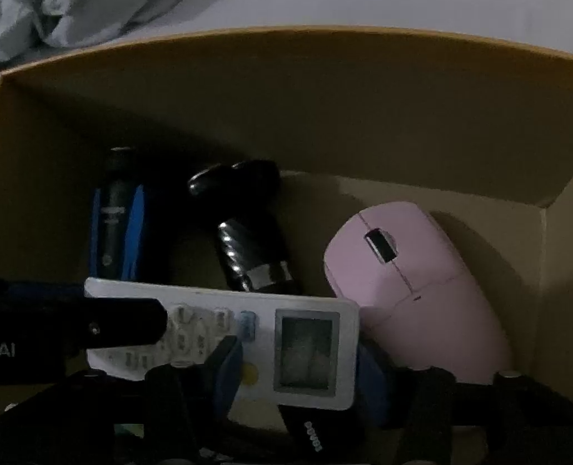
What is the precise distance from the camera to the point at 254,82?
15.7 cm

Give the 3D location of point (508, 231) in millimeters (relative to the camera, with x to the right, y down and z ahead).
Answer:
(112, -2, 191)

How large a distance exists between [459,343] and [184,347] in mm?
108

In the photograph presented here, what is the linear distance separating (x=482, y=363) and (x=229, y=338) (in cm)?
10.5

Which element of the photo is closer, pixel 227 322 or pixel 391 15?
pixel 227 322

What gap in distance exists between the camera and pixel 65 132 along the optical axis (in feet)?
0.769

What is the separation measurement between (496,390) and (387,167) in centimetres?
14.1

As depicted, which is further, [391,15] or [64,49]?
[64,49]

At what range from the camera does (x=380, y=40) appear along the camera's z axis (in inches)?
4.55

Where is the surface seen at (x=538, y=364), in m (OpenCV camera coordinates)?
(0.115, 0.059, 0.158)

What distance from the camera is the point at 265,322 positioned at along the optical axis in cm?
14.4

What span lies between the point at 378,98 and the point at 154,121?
123mm

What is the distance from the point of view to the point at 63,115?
21.9cm

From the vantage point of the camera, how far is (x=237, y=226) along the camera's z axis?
0.652 feet

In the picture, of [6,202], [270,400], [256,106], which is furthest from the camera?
[6,202]

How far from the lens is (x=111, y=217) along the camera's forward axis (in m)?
0.211

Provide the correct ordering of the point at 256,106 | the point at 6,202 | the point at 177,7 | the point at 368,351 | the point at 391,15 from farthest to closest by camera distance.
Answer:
1. the point at 177,7
2. the point at 391,15
3. the point at 6,202
4. the point at 256,106
5. the point at 368,351

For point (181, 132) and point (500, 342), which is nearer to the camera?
point (500, 342)

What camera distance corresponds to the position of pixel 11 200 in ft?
0.680

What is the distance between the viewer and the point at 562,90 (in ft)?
0.346

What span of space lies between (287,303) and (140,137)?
14.9cm

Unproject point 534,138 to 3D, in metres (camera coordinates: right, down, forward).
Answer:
(0.094, -0.037, 0.137)

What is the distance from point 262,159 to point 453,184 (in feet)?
0.324
